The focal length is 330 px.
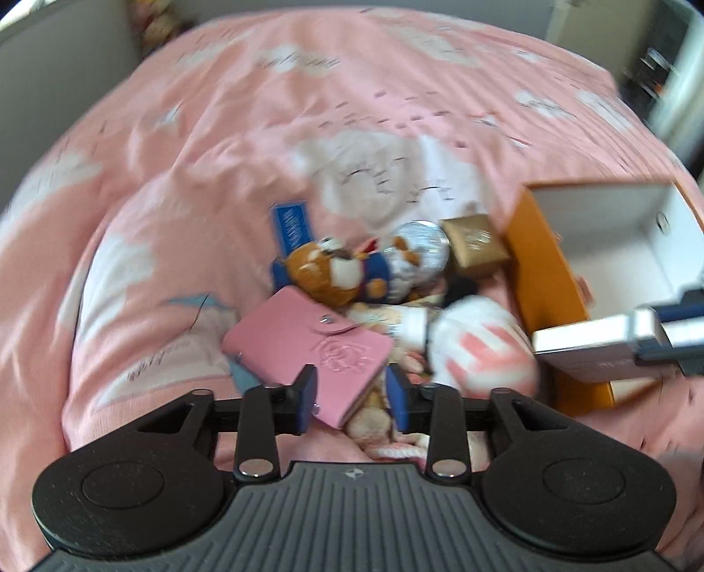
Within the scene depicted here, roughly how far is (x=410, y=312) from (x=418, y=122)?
31.3 cm

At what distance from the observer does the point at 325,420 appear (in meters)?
0.189

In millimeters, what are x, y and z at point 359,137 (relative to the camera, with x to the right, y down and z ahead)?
(8, -199, 383)

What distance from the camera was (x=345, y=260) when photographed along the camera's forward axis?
0.279 m

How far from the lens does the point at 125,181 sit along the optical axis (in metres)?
0.317

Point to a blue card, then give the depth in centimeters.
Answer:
[293, 227], 32.2 centimeters

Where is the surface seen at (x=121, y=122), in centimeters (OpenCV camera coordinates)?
(-39.0, -28.9, 39.4)

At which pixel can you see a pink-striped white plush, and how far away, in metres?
(484, 348), 0.209 metres

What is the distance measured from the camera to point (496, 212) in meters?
0.359

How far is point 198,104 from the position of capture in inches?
17.28

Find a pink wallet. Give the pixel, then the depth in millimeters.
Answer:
[308,352], 219 millimeters

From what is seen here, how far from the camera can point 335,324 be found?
24.0cm

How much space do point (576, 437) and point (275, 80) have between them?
636mm

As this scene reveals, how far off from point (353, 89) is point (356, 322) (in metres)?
0.460

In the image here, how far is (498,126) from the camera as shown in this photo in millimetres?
465

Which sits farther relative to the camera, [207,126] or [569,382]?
[207,126]

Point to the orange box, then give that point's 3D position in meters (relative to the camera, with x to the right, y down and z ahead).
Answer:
(541,282), at (0.177, -0.011, 0.273)

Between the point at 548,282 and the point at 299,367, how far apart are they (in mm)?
226

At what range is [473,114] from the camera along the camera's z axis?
474mm

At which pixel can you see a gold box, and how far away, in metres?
[475, 247], 0.313 metres

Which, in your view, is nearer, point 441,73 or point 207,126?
point 207,126

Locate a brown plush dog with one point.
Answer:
(335, 275)

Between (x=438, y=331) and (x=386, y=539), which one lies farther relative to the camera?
(x=438, y=331)
